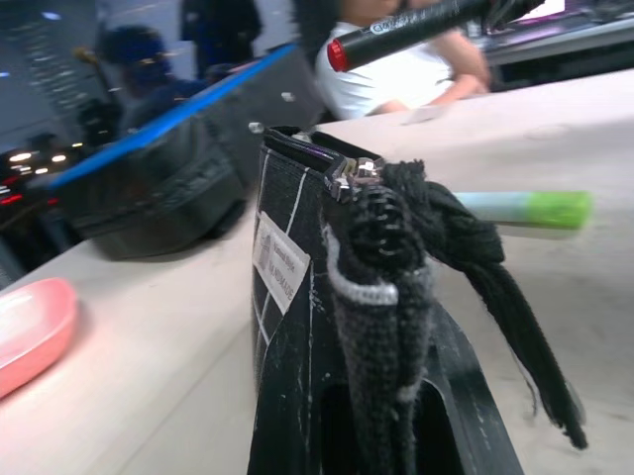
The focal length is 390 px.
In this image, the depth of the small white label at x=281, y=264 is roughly 14.0 cm.
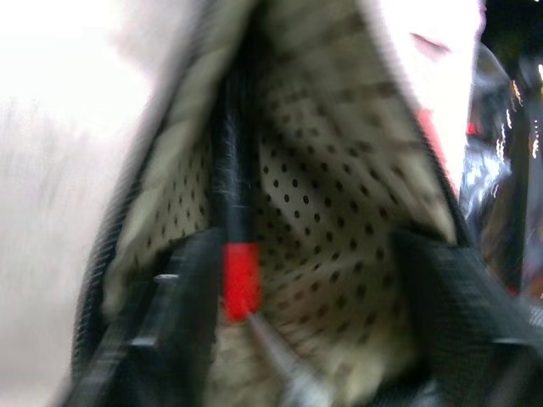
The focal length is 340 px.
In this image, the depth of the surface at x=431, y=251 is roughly 7.8 cm.
